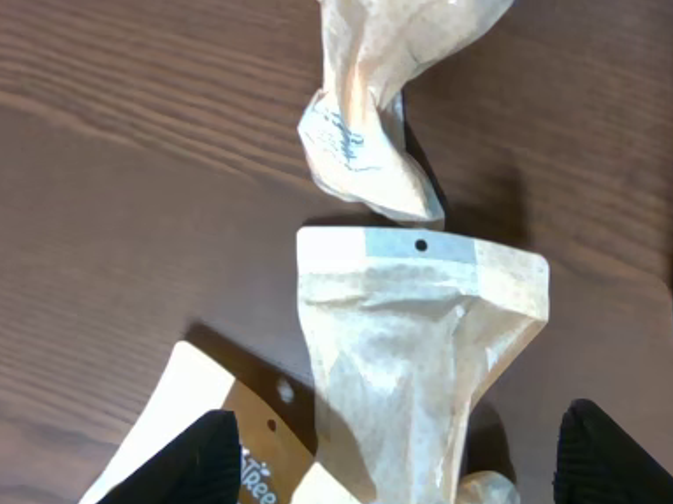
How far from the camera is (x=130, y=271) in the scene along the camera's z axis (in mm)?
381

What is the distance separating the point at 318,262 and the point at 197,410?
119 mm

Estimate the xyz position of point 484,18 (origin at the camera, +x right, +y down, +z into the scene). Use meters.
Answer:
(0.089, -0.141, 0.336)

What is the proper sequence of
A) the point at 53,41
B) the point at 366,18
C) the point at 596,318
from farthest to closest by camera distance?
the point at 53,41 > the point at 596,318 > the point at 366,18

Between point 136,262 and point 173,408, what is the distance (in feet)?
0.32

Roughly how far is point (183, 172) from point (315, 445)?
7.76 inches

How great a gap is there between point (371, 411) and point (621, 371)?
0.16m

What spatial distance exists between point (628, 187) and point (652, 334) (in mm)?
97

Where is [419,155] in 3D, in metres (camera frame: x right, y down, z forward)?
(0.054, -0.063, 0.371)

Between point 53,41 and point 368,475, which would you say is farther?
point 53,41

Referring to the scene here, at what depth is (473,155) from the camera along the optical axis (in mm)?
369

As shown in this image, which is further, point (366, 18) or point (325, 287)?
point (325, 287)

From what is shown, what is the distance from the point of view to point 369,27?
32.8 cm

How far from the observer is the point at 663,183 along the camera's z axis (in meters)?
0.36

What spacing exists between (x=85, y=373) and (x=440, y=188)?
0.26m

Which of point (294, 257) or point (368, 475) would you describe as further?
point (294, 257)

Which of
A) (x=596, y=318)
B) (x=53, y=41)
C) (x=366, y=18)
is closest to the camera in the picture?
(x=366, y=18)

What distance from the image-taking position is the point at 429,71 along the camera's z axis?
0.37 metres

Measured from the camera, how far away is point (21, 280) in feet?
1.27

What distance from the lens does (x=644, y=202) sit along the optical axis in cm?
36.0

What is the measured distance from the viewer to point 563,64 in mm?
367

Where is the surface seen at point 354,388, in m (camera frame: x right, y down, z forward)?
(0.011, 0.082, 0.346)

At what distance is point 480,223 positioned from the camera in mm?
367
